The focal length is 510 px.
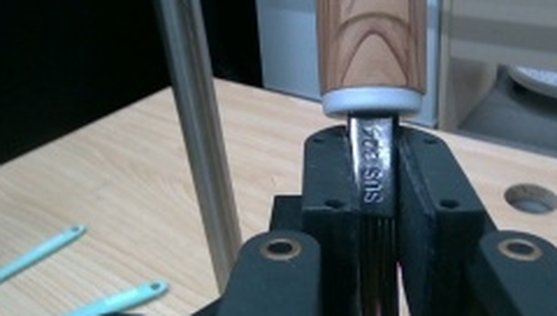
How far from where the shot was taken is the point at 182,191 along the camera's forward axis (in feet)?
1.782

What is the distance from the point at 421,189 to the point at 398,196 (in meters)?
0.013

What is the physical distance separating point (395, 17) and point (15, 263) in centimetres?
46.0

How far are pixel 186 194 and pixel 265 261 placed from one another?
0.479 meters

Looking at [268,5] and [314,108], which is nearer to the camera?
[314,108]

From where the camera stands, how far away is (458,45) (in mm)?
1514

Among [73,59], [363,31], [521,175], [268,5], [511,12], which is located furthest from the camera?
[268,5]

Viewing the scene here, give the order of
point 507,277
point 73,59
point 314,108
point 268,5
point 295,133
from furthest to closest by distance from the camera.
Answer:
point 268,5 → point 73,59 → point 314,108 → point 295,133 → point 507,277

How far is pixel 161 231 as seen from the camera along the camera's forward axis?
49.0 centimetres

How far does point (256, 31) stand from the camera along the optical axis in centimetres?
176.9

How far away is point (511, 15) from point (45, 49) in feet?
4.537

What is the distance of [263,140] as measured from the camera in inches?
24.44

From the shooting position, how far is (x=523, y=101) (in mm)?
1899

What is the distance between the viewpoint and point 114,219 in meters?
0.514

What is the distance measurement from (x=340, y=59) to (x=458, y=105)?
175.8 centimetres

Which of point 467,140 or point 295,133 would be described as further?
point 295,133

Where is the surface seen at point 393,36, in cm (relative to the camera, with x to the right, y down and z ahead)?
(2.3, -2.4, 9.9)

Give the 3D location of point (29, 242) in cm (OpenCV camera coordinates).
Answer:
(-23.1, 7.8, 49.8)

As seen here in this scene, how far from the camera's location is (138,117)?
0.720 metres

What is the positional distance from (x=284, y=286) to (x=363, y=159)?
43 mm

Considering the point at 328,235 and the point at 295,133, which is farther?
the point at 295,133

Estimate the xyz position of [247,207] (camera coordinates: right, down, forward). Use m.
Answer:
(-0.029, 0.049, 0.505)

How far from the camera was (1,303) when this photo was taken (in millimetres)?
432
